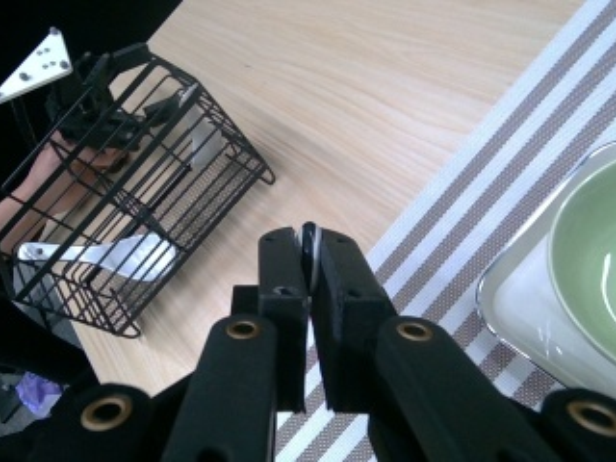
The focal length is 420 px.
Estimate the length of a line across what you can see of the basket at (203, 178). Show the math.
Actual size: about 21.3 cm
Opposite edges: (21, 303), (207, 95)
Apparent size = sqrt((207 - 21)^2 + (303 - 95)^2) = 279 px
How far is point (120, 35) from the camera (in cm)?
76.9
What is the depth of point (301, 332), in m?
0.079
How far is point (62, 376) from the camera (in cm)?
66.0
